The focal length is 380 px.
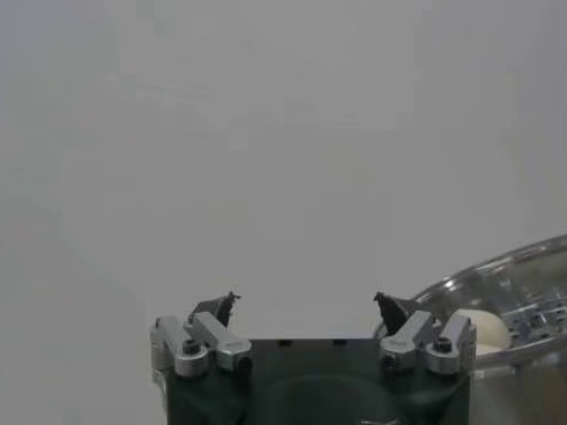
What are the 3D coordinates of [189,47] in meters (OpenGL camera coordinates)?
(-0.178, 0.313, -0.723)

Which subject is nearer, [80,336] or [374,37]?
[80,336]

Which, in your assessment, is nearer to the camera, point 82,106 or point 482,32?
point 82,106

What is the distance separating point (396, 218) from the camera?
2.382 feet

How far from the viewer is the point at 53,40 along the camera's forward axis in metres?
0.695

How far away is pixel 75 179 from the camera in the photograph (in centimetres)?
68.7

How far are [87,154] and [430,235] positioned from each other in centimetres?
65.8

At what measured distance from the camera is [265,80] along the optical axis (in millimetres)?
733

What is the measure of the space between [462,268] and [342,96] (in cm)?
40.4

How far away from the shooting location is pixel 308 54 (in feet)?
2.445

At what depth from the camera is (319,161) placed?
2.387 feet

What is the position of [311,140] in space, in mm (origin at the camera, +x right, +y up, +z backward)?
(53, 138, -730)

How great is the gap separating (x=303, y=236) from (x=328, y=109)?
9.90 inches

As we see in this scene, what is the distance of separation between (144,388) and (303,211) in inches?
16.79

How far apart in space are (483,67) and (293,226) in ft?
1.693

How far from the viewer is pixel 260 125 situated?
72.5 cm

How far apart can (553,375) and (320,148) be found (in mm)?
541

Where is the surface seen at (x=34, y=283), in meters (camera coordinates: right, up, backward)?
(-0.443, -0.126, -0.671)

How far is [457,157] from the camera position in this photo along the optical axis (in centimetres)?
75.0

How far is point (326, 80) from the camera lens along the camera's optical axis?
744 mm
